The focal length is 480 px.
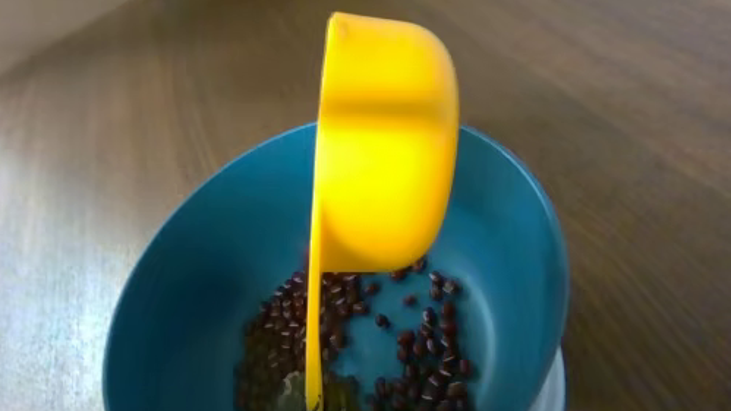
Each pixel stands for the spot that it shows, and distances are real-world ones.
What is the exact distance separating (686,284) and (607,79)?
161 mm

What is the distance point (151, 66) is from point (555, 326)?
600mm

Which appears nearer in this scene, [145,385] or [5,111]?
[145,385]

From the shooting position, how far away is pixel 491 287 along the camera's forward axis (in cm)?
20.3

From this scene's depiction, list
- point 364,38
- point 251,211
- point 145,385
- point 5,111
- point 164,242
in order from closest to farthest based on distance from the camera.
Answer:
point 364,38 → point 145,385 → point 164,242 → point 251,211 → point 5,111

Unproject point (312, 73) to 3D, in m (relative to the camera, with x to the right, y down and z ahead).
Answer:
(-0.051, -0.126, 0.457)

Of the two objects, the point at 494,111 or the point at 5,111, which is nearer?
the point at 494,111

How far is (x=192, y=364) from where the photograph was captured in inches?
8.05

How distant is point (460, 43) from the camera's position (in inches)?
16.41

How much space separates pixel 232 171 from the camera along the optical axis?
22.6 cm

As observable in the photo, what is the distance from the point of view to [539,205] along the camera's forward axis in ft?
0.521

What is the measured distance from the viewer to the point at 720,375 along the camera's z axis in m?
0.207

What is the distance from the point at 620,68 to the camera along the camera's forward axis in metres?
0.342

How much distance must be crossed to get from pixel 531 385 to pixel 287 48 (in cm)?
45.0

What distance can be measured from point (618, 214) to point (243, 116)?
321mm

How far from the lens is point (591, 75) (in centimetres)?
34.6

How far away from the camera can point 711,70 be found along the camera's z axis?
318 millimetres

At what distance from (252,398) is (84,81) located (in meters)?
0.601

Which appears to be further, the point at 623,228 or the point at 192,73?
the point at 192,73

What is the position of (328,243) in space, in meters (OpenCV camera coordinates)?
(-0.008, 0.008, 0.102)

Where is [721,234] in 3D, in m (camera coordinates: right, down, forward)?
(0.173, 0.015, 0.246)

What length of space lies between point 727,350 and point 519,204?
0.122 meters

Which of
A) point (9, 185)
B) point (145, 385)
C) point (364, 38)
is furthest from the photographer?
point (9, 185)
